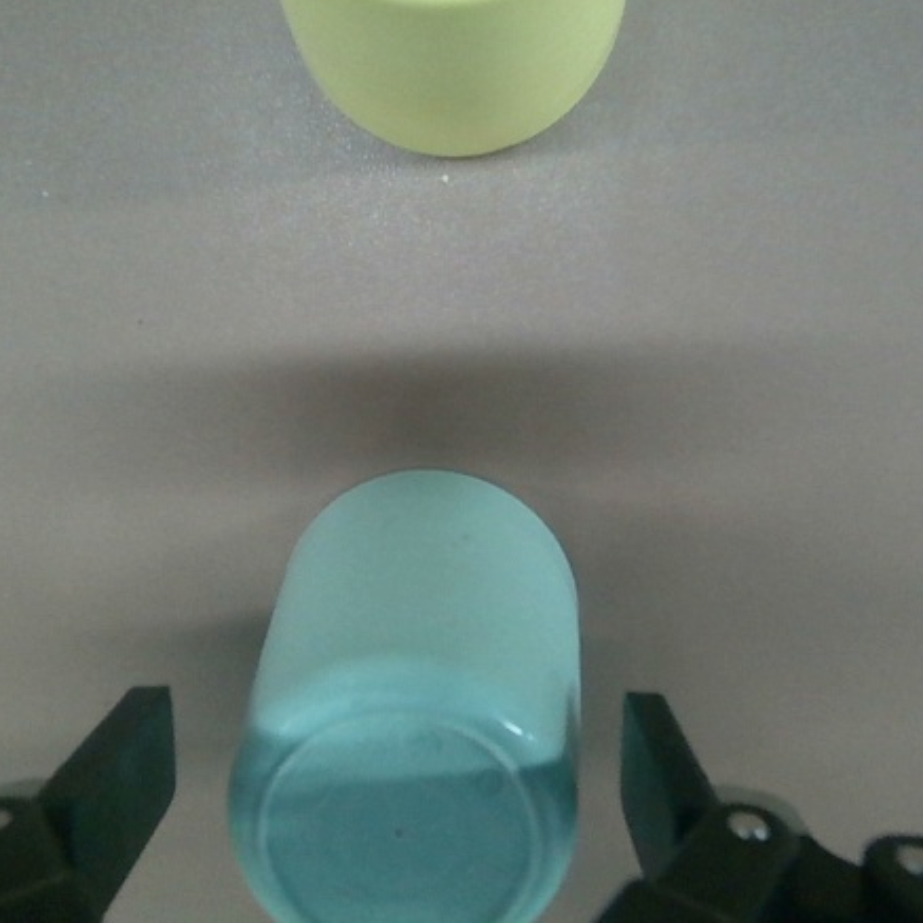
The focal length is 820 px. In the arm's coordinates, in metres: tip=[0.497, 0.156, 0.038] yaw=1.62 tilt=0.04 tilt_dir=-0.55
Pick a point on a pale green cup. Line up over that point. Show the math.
Pale green cup: pixel (410, 721)
Spot straight below the gripper: (405, 716)
Offset right in the image ≈ 0.004 m
Offset up in the image ≈ 0.021 m
Image right, in the arm's axes = (cos(yaw), sin(yaw)) = (cos(1.62), sin(1.62)) = (-0.049, 0.999)
Image up, in the arm's axes = (-sin(yaw), cos(yaw)) = (-0.999, -0.049)
Move = offset right · image right + offset up · image up = 0.004 · (-0.049, 0.999) + 0.021 · (-0.999, -0.049) = (-0.021, 0.003) m
New position = tip + move = (0.497, 0.156) + (-0.021, 0.003) = (0.476, 0.159) m
Length of the move = √((-0.021)² + 0.003²) = 0.021 m
Already lined up (within 0.02 m)? 0.021 ≥ 0.02, so no
